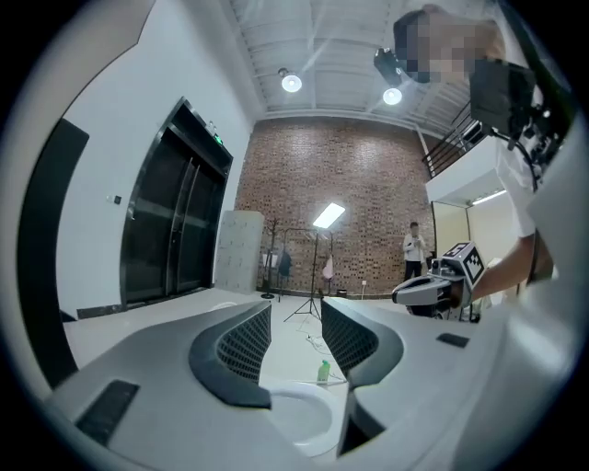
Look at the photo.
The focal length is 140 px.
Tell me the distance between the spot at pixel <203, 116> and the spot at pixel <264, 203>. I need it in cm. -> Around 239 cm.
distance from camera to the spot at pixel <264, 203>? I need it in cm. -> That's 347 cm.
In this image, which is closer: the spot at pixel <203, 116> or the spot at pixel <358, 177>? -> The spot at pixel <203, 116> is nearer the lens.
